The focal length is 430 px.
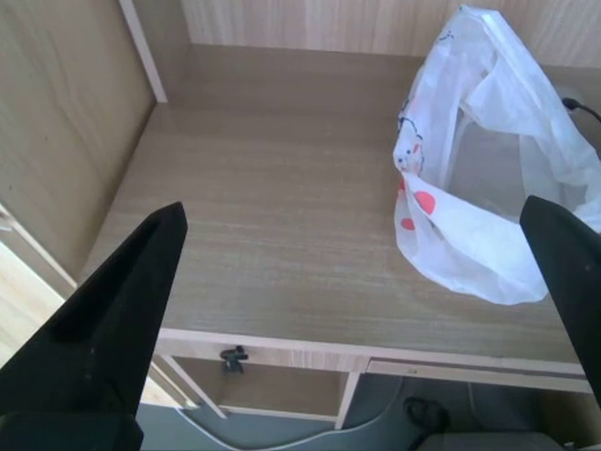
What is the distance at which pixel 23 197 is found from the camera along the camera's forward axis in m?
0.39

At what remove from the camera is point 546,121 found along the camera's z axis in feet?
1.65

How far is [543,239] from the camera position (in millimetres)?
115

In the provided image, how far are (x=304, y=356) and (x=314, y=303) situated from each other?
99mm

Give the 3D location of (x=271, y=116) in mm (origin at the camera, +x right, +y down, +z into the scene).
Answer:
(-39, -144, 585)

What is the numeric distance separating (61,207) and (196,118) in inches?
8.25

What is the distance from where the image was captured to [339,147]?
55.2cm

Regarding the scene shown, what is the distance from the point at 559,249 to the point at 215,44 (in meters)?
0.66

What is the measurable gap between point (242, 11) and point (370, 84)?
0.681 ft

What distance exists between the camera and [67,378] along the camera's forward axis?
0.07 meters

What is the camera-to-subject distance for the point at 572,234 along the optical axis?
0.341 feet

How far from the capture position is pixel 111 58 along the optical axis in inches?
19.50

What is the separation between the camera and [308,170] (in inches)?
20.86

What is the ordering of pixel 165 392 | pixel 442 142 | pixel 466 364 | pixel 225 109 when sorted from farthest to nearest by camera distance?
pixel 165 392
pixel 225 109
pixel 442 142
pixel 466 364

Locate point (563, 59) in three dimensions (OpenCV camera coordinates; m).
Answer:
(0.383, -0.242, 0.633)

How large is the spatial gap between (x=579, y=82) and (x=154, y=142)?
59.7 centimetres

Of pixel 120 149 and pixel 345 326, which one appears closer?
pixel 345 326

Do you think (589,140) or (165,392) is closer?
(589,140)

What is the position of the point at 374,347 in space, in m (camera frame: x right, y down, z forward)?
(0.068, 0.113, 0.404)

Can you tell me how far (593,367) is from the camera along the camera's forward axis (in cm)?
9.5

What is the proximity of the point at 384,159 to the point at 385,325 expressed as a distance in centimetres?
21.6

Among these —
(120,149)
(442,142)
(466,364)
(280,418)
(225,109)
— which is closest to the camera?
(466,364)

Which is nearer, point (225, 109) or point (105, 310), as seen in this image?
point (105, 310)
